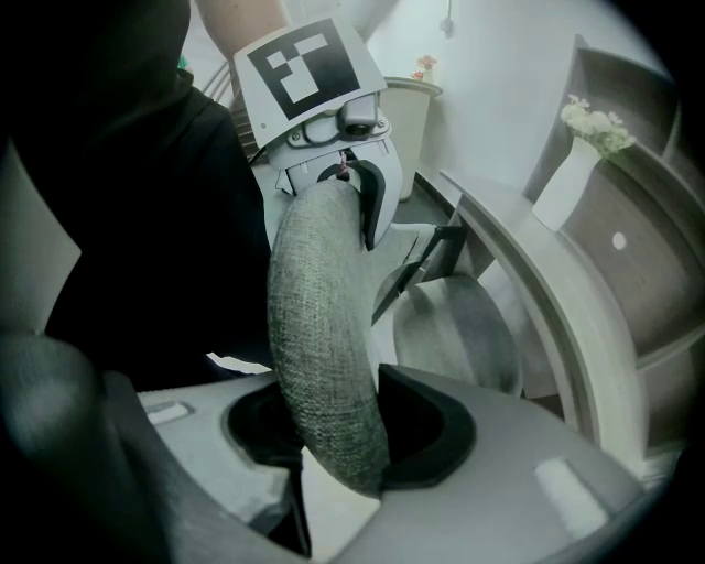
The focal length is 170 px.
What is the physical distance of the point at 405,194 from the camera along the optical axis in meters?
1.146

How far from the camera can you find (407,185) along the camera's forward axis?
1.090 meters

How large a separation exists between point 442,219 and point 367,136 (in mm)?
1161

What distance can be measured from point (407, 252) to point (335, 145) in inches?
6.60

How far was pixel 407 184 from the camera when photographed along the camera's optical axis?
1084mm

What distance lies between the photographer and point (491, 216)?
272 mm

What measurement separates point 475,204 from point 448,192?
94.7cm

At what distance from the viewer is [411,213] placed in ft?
3.582

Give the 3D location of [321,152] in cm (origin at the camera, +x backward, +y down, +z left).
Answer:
(-12.3, -11.2, 2.8)

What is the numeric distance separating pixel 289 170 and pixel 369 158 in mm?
74

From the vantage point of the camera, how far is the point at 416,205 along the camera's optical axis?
3.785 ft

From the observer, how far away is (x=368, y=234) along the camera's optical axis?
176 mm

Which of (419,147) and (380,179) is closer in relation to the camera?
(380,179)

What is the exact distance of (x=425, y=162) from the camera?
1231 mm

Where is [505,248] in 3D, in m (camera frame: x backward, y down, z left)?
(-0.284, -0.070, -0.332)

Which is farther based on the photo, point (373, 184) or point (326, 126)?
point (373, 184)
